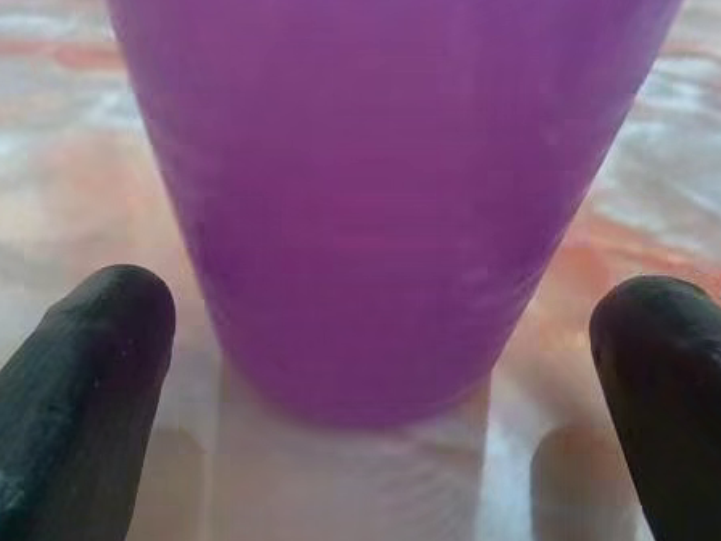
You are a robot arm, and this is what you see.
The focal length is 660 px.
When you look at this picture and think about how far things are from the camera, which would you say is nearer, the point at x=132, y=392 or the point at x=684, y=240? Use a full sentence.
Looking at the point at x=132, y=392 and the point at x=684, y=240, what sits nearer the lens is the point at x=132, y=392.
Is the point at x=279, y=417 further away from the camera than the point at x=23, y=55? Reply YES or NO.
NO
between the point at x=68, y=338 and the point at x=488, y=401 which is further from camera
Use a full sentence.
Of the point at x=68, y=338 and the point at x=488, y=401, the one with the larger depth is the point at x=488, y=401.
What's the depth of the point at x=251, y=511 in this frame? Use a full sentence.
The point at x=251, y=511 appears at a camera distance of 99 mm.
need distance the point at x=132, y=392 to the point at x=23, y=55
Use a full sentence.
Going straight from the point at x=132, y=392 to the point at x=23, y=55 covers 187 mm.
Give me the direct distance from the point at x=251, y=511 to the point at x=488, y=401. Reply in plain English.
Straight-line distance, the point at x=251, y=511 to the point at x=488, y=401: 46 mm.
